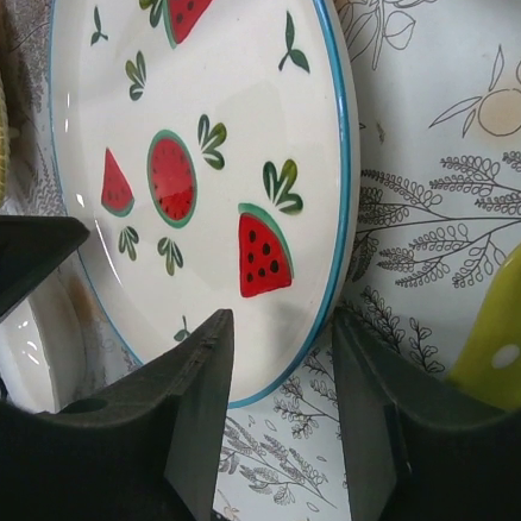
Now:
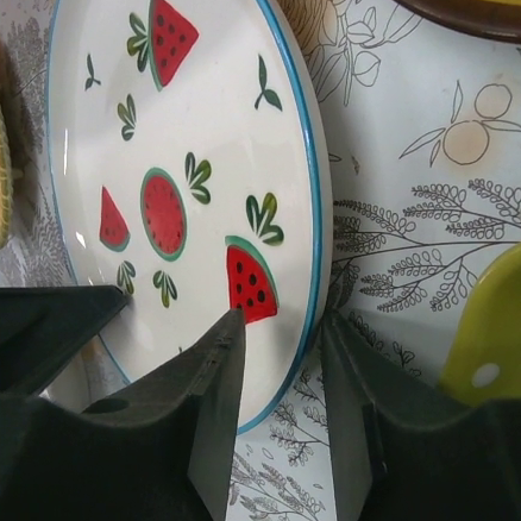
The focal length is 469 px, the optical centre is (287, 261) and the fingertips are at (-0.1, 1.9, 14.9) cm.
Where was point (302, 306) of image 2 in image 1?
[320, 279]
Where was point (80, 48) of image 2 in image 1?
out of view
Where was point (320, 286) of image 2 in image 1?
[342, 260]
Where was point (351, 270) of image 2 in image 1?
[369, 243]
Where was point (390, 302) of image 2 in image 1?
[410, 277]
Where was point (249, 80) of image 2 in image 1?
[274, 38]
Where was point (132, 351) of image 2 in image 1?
[132, 319]
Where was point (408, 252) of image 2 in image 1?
[432, 226]
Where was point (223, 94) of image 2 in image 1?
[240, 53]
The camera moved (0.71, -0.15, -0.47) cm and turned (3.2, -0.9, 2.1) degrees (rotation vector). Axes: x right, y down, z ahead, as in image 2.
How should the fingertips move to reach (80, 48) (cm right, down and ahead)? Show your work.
In image 1: out of view, so can't triangulate
Depth ~ 23.0 cm
Right of the camera ~ -10.3 cm
Down from the camera ~ -10.6 cm
From the fingertips = (right, down, depth) - fingertips = (-10.3, -10.6, 23.0) - (-0.1, 1.9, 14.9) = (-10.2, -12.5, 8.1) cm
Would the fingertips close on that exact spot? no
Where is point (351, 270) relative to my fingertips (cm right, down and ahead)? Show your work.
In image 1: (369, 243)
Lens distortion: small
Without the rotation = (369, 243) rotated by (-3.2, 0.9, -2.1) degrees = (376, 266)
Disparity in x = 376 - 351 = 25 px
Pixels from centre = 376 - 287 = 89 px
Depth = (focal length * move right - pixels from centre * move ahead) / disparity = (469 * 0.71 - 89 * (-0.47)) / 25 = (332.99 - (-41.83)) / 25 = 374.82 / 25 = 15.0 cm
Right of the camera = (x - centre x) * depth / focal length = (351 - 287) * 15.0 / 469 = 2.0 cm
Down from the camera = (y - centre y) * depth / focal length = (270 - 261) * 15.0 / 469 = 0.3 cm
From the fingertips = (right, down, depth) - fingertips = (2.0, 0.3, 15.0) - (-0.1, 1.9, 14.9) = (2.1, -1.6, 0.1) cm
Would the fingertips close on that exact spot? maybe
